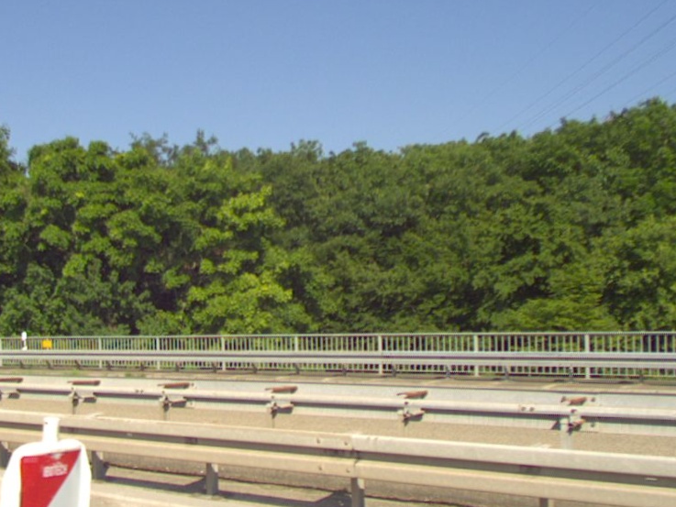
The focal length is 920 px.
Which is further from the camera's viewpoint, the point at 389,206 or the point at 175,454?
the point at 389,206

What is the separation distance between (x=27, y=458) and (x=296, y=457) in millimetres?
3965

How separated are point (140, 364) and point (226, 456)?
20177 millimetres

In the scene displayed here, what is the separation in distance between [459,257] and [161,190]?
47.7 feet

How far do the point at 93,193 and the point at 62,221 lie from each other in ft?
5.30

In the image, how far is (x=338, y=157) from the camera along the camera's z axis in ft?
187

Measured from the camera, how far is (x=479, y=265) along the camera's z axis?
3815 centimetres

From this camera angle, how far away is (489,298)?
4058 cm

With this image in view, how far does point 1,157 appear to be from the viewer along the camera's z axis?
121 feet

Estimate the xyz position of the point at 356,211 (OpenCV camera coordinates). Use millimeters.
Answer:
(774, -2103, 48839)

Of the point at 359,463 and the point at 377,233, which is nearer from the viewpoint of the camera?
the point at 359,463

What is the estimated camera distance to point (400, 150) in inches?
2348

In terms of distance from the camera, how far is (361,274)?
1633 inches

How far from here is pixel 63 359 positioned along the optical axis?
1079 inches

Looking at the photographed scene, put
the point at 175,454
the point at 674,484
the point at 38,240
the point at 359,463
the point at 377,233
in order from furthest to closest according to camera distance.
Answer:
the point at 377,233
the point at 38,240
the point at 175,454
the point at 359,463
the point at 674,484

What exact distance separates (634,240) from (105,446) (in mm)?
30405

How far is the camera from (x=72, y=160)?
110ft

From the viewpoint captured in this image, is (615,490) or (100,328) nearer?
(615,490)

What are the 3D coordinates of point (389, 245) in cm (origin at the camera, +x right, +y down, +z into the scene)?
(226, -37, 4534)

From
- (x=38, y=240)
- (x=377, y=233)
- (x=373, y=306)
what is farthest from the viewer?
(x=377, y=233)

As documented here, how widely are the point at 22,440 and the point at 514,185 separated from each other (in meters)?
38.0

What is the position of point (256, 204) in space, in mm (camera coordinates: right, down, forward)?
(-2915, -1679, 32530)

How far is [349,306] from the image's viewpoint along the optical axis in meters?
46.8
